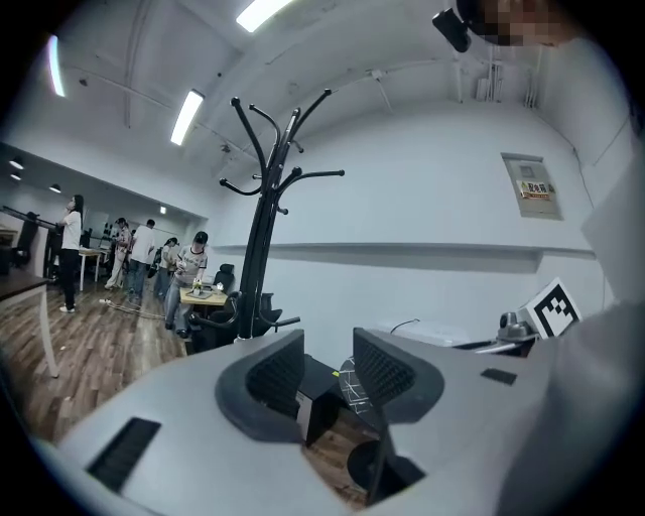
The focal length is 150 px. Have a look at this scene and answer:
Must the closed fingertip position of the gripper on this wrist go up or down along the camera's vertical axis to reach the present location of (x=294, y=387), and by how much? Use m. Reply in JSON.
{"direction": "down", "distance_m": 0.029}

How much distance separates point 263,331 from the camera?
1.05 meters

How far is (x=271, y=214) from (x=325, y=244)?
101.1 centimetres

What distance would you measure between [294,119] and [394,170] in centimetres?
100.4

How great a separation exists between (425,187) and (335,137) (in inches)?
49.58

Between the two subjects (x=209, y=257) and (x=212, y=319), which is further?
(x=209, y=257)

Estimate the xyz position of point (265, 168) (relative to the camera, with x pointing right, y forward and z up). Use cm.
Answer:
(-15.3, 34.5, 22.6)

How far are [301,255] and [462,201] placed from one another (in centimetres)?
148.7

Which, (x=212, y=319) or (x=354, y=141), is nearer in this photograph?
(x=212, y=319)

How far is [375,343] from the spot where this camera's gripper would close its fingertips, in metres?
0.04

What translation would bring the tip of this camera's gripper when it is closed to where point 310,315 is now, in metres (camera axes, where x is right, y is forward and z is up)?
(-0.145, 1.292, -0.517)

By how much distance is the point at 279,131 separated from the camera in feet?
1.29

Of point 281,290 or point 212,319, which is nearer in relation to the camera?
point 212,319

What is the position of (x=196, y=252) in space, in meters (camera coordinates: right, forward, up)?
(-1.635, 1.589, 0.054)

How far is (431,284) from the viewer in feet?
3.04

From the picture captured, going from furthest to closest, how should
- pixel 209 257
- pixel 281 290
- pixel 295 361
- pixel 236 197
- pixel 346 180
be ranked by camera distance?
pixel 209 257, pixel 236 197, pixel 281 290, pixel 346 180, pixel 295 361

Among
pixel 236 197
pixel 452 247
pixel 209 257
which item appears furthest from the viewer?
pixel 209 257

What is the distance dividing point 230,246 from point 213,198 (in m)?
1.64

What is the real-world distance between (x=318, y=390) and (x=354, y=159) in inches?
74.03

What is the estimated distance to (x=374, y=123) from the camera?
1.29 m

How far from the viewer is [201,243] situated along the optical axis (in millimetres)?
1581

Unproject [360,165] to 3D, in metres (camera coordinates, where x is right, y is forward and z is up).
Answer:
(0.328, 1.285, 0.854)

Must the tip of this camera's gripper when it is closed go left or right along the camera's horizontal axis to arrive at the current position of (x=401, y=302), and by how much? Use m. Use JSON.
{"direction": "right", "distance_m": 0.547}

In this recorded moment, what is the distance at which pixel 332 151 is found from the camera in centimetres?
151.9

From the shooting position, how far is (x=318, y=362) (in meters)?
1.07

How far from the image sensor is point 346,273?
1.30m

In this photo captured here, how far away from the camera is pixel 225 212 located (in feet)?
9.23
